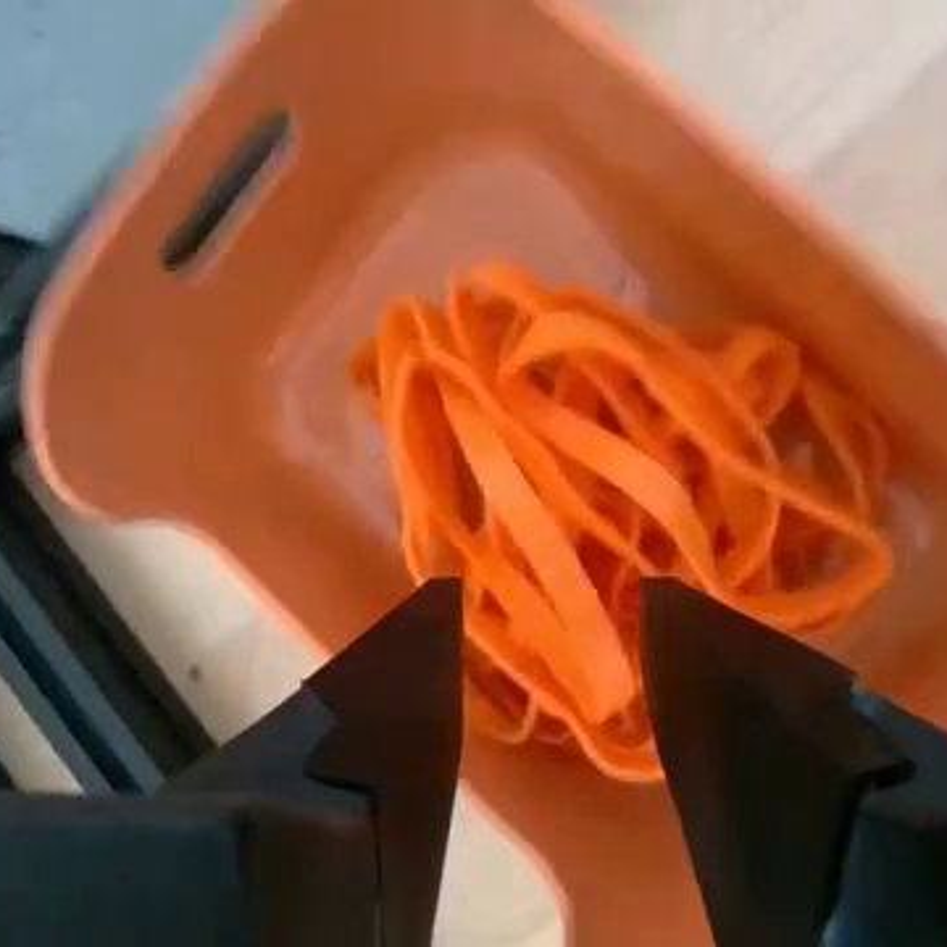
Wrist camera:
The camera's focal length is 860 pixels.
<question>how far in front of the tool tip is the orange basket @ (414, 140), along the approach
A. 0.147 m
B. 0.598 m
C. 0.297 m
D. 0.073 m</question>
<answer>D. 0.073 m</answer>
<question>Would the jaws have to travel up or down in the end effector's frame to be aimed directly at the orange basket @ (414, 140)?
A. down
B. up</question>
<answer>B. up</answer>
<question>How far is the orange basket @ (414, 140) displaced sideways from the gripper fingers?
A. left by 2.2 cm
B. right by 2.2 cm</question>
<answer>A. left by 2.2 cm</answer>
